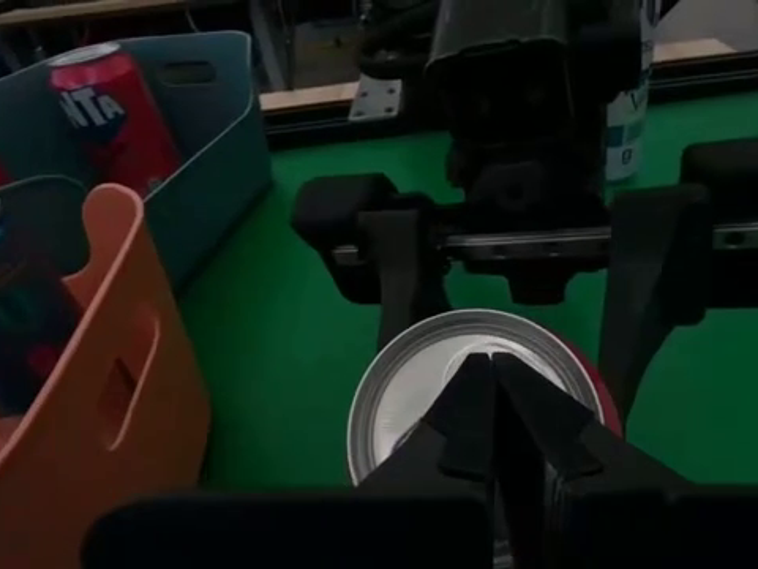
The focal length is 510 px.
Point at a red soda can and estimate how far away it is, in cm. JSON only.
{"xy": [106, 100], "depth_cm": 37.7}
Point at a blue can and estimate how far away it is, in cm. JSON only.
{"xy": [3, 308], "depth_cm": 17.8}
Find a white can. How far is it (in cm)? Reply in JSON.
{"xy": [629, 155], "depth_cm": 37.7}
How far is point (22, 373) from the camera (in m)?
0.188
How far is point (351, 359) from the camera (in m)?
0.286
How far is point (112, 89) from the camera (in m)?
0.377
